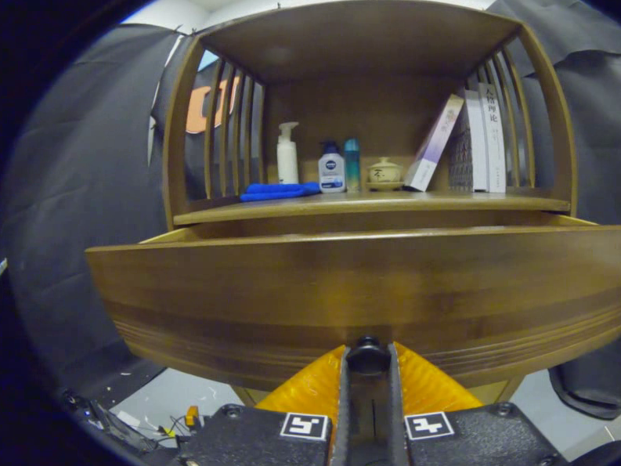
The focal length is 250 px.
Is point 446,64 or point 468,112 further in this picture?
point 446,64

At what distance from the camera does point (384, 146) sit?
0.561 meters

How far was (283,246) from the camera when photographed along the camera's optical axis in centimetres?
13.3

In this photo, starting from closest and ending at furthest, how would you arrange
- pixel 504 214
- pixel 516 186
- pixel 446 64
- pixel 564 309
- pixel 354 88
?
pixel 564 309
pixel 504 214
pixel 516 186
pixel 446 64
pixel 354 88

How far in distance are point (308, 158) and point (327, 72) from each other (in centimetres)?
27.5

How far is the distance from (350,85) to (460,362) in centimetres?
68.0

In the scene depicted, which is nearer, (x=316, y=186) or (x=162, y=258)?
(x=162, y=258)

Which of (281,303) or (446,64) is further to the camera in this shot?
(446,64)

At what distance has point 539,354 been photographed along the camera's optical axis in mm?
105

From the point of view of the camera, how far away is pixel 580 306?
0.305 ft

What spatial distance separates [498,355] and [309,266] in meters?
0.144

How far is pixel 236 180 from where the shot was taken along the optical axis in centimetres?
50.7

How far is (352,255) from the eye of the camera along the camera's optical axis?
12.6 cm

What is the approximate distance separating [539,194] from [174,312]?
0.461 metres

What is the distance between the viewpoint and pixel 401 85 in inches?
19.95

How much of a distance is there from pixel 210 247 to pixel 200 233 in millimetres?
205

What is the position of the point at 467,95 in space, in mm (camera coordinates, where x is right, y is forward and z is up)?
(274, 344, 315)

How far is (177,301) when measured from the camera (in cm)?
15.8

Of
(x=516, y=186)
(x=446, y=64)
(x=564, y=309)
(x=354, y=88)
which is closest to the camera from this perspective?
(x=564, y=309)

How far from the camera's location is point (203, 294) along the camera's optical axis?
5.93 inches

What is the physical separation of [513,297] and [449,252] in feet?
0.187

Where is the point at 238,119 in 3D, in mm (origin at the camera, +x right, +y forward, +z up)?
(-177, 493, 286)

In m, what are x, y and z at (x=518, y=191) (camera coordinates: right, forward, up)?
(0.343, 0.315, 0.090)
